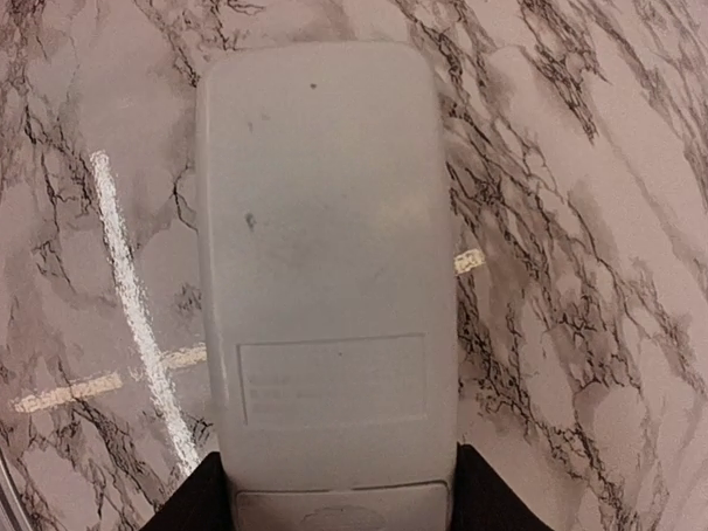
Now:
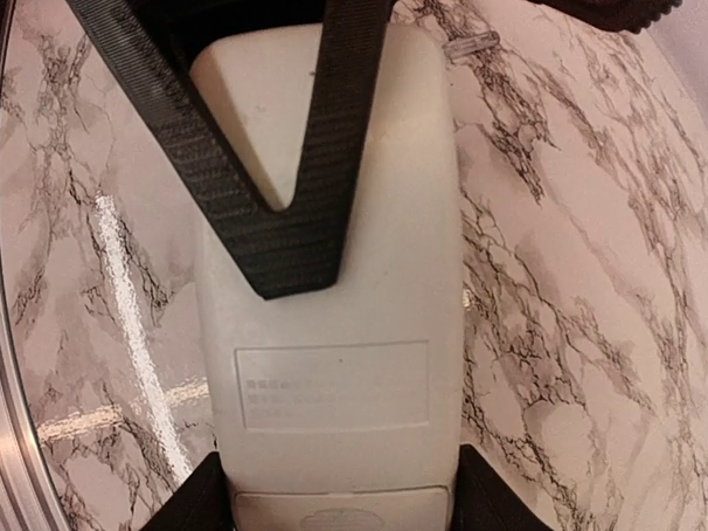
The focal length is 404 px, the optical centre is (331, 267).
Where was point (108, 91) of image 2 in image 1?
[74, 14]
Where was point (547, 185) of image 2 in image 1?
[600, 123]
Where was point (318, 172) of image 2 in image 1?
moved
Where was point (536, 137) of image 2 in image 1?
[585, 68]
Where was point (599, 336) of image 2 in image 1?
[658, 306]
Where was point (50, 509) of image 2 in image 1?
[12, 508]
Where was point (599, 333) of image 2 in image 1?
[658, 303]
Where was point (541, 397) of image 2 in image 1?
[595, 378]
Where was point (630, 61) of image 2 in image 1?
[674, 3]
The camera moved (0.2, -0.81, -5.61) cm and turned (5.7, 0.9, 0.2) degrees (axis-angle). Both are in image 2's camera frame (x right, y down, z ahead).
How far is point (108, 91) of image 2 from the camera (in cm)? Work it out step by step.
Match in image 1: (74, 14)
Lens distortion: too large to triangulate
Depth by eye ≈ 25.5 cm
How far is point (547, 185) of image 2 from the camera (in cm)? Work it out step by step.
Match in image 1: (600, 123)
Lens distortion: too large to triangulate
Depth by eye ≈ 26.7 cm
